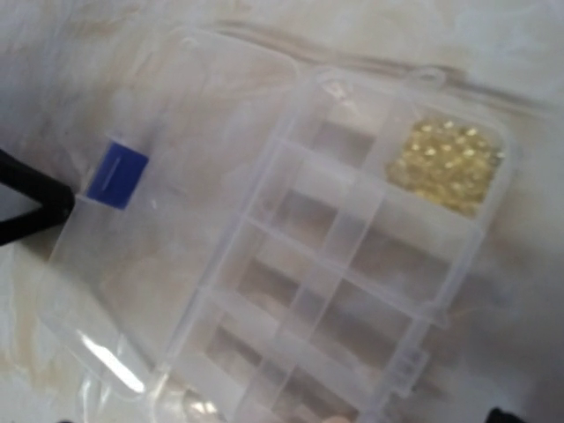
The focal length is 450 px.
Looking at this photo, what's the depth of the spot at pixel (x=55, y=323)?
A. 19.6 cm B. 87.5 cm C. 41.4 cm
A
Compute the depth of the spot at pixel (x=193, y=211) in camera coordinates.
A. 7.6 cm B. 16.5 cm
B
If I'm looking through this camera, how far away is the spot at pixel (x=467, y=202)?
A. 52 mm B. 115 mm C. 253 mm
B
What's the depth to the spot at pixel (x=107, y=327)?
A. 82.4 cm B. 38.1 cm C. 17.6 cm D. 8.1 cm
C
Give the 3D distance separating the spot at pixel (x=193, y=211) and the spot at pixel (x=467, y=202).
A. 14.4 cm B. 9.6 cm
B
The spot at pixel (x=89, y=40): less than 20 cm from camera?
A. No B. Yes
A
